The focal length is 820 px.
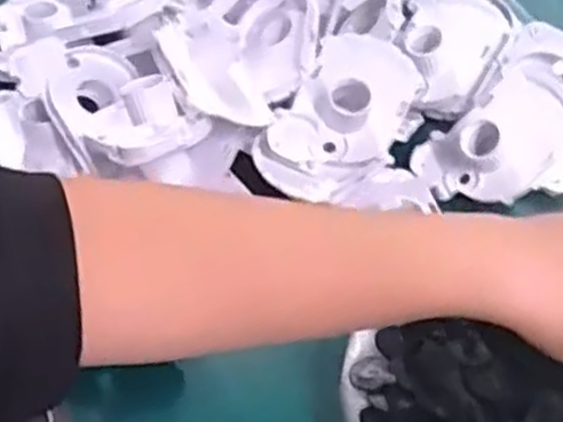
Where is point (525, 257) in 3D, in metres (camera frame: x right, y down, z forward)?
(0.093, 0.018, 0.305)

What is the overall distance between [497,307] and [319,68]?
0.231 meters

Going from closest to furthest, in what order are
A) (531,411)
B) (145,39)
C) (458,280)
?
1. (458,280)
2. (531,411)
3. (145,39)

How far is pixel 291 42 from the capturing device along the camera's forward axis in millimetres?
518

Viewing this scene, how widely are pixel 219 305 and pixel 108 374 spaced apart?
5.25 inches

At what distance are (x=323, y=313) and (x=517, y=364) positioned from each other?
0.108 metres

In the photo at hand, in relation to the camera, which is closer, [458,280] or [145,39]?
[458,280]

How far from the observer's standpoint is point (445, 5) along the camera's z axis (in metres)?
0.551

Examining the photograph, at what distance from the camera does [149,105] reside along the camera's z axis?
1.528 feet

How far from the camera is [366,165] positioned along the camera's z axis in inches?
19.16

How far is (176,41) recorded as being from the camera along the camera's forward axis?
19.75 inches

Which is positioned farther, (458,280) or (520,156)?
(520,156)

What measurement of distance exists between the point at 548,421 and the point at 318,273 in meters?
0.134

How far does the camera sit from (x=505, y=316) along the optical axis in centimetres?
31.4

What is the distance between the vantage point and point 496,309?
0.312 m

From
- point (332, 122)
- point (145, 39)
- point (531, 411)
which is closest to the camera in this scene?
point (531, 411)

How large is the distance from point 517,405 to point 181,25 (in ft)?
0.995

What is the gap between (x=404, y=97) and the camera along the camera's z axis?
0.501 metres

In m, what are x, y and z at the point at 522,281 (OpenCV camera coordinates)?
(0.091, 0.027, 0.304)

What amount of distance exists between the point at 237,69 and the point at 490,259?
24.9 centimetres

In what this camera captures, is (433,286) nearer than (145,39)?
Yes

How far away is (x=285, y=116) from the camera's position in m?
0.488

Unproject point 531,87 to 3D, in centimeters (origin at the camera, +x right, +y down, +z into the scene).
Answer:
(15.4, -7.6, 49.5)
